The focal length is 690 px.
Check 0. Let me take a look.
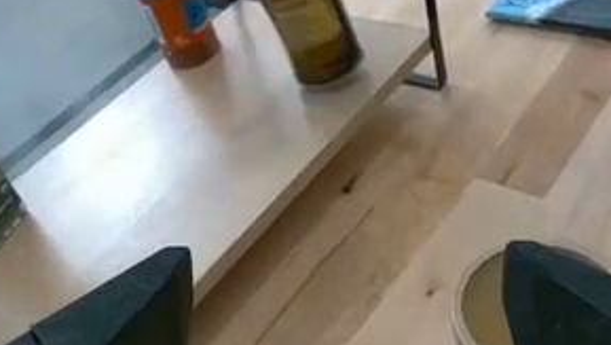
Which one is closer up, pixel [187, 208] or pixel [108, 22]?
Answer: pixel [187, 208]
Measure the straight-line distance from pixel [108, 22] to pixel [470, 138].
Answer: 2714 millimeters
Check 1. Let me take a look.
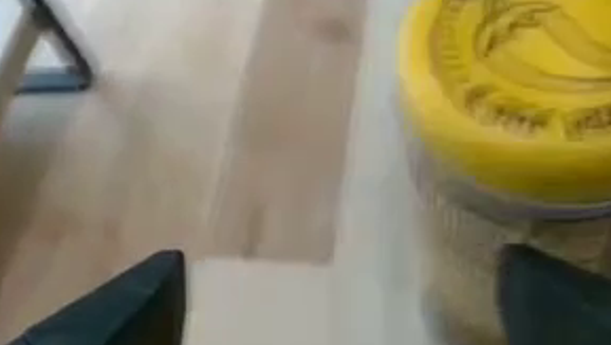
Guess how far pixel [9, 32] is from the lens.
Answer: 236 millimeters
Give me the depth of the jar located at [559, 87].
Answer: 101 millimeters
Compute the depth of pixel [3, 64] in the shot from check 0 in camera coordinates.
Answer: 2877 millimeters
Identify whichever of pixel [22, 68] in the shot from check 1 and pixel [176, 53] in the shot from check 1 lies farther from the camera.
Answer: pixel [176, 53] in the shot from check 1
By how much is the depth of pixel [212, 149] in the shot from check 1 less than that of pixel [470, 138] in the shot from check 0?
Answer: 216 millimeters
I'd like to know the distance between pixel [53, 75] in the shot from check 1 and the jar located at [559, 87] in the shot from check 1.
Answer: 235 millimeters
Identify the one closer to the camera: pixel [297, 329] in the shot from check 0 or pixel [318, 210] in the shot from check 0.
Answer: pixel [297, 329] in the shot from check 0
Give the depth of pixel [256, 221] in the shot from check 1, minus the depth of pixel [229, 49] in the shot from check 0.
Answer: -310 millimeters
